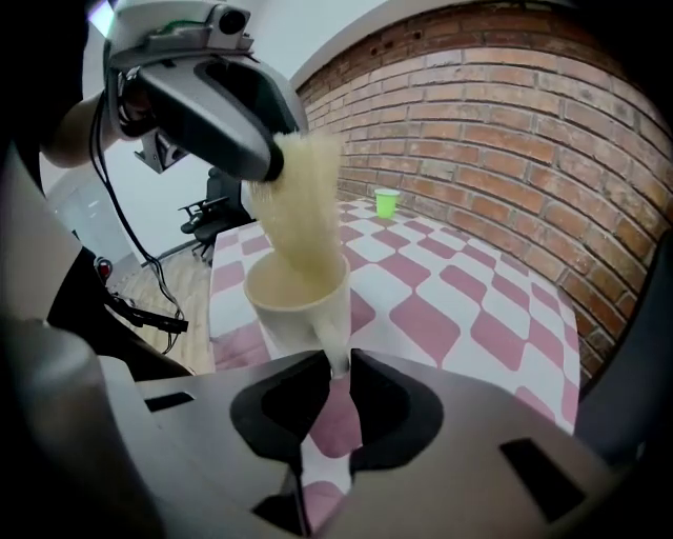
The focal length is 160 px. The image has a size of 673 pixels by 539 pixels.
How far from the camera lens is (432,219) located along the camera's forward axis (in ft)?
1.570

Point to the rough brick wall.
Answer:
[505,106]

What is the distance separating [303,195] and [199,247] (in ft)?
9.275

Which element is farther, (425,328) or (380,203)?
(380,203)

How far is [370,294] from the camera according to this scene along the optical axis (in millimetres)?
236

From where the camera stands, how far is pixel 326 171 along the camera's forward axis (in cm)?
6.4

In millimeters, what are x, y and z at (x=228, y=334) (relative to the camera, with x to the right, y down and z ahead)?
(-147, 84, 183)

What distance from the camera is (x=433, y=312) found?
20.2 centimetres

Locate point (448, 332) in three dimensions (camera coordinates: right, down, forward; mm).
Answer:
(144, 77, 175)

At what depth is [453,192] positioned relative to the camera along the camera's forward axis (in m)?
0.383

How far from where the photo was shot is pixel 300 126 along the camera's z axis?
0.073 metres

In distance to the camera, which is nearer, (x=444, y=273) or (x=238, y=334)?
(x=238, y=334)

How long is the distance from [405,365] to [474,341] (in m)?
0.162

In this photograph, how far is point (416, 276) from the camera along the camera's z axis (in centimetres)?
26.3

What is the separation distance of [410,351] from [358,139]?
828mm

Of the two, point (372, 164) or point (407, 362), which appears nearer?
point (407, 362)

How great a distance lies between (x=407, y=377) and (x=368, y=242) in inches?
12.65

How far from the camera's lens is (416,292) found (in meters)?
0.234

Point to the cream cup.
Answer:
(299, 310)

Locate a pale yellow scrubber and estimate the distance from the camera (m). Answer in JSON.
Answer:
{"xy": [299, 204], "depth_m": 0.079}
